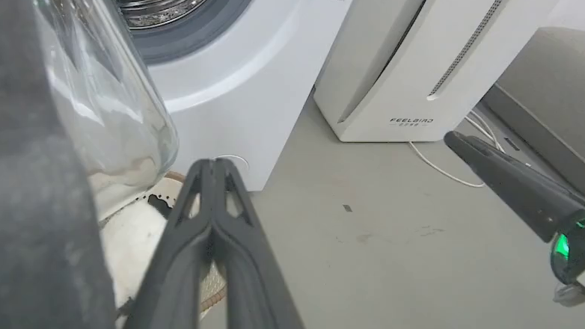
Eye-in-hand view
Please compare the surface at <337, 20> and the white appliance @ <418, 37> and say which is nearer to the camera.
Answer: The surface at <337, 20>.
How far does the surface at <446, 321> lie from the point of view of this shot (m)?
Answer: Around 0.769 metres.
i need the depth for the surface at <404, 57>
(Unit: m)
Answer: Around 0.863 metres.
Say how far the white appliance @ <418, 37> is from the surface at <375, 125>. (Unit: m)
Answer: Around 0.252 metres.
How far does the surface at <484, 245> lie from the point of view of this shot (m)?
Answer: Around 0.968 metres.
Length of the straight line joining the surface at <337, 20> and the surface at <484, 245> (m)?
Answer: Around 0.713 metres.
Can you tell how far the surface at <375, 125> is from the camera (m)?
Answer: Around 1.011 metres.
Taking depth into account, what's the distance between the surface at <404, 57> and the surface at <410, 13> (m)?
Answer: Around 0.104 metres.
